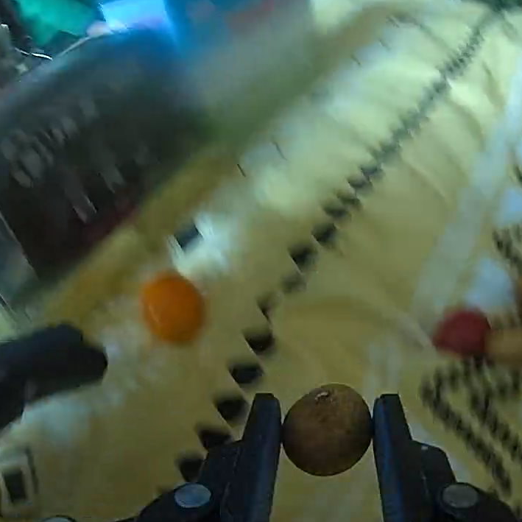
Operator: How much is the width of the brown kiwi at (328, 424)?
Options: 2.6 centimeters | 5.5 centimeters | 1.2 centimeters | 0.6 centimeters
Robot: 2.6 centimeters
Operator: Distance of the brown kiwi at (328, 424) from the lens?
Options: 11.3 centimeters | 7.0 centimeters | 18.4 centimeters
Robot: 11.3 centimeters
